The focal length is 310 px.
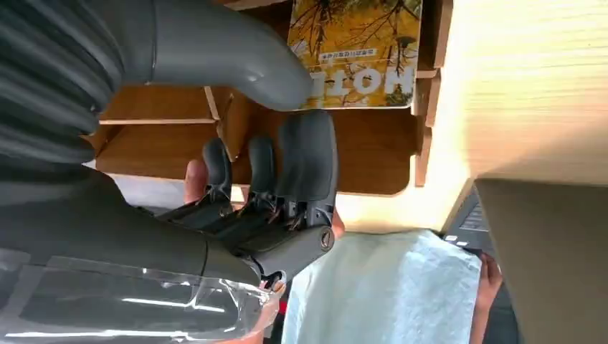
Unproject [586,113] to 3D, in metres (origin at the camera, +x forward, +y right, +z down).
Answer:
(0.256, 0.234, -0.051)

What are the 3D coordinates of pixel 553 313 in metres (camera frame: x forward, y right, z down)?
(0.224, 0.182, 0.102)

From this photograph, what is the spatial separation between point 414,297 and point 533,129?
0.371m

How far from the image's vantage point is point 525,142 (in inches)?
11.89

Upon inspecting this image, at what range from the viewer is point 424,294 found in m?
0.547

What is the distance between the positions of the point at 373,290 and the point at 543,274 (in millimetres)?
352

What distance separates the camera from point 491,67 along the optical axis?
0.234 meters

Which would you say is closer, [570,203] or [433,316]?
[570,203]

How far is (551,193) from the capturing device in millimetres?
338

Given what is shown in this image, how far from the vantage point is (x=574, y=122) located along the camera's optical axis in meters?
0.266

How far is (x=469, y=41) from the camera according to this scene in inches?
8.59

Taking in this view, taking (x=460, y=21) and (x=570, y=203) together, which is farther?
(x=570, y=203)

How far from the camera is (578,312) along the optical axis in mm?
223

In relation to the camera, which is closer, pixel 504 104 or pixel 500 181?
pixel 504 104

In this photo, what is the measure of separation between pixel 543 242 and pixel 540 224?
0.027 metres

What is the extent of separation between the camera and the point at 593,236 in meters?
0.281

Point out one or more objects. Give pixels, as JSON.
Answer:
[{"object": "wooden holder", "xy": [373, 153]}, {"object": "yellow card", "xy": [354, 54]}]

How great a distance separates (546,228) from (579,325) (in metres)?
0.103
